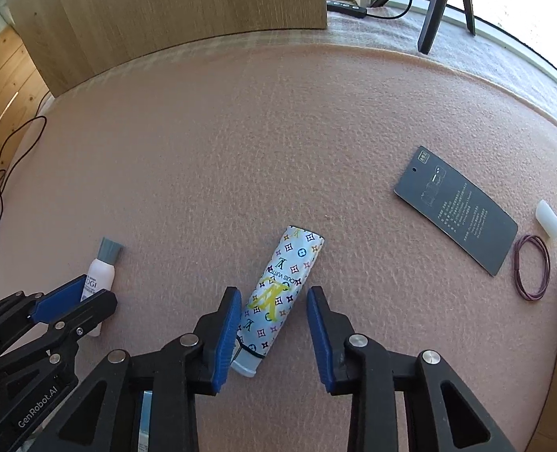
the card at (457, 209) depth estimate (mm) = 127
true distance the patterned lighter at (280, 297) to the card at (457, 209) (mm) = 123
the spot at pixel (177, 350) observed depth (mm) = 66
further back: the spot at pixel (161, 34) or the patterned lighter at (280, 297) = spot at pixel (161, 34)
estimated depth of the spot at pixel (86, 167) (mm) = 192
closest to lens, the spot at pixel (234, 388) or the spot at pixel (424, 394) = spot at pixel (424, 394)
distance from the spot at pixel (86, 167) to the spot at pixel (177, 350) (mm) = 231
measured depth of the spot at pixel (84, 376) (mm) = 121
